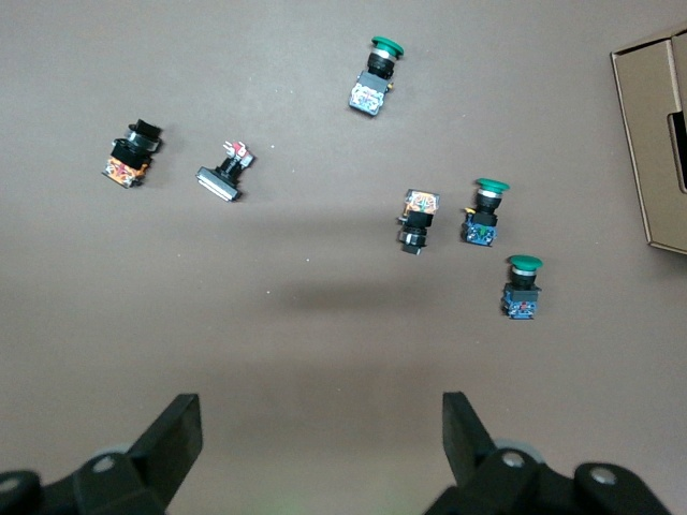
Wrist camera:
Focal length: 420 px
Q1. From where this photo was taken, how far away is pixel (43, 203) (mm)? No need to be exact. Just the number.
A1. 508

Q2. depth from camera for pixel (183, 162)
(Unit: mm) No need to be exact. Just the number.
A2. 500

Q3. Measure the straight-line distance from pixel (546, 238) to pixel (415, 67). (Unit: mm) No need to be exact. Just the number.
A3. 272

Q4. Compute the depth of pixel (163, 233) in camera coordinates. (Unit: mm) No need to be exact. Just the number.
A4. 521

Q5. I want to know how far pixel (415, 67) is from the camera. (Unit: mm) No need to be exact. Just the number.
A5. 481

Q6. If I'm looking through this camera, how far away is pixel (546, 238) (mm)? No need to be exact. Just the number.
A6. 536

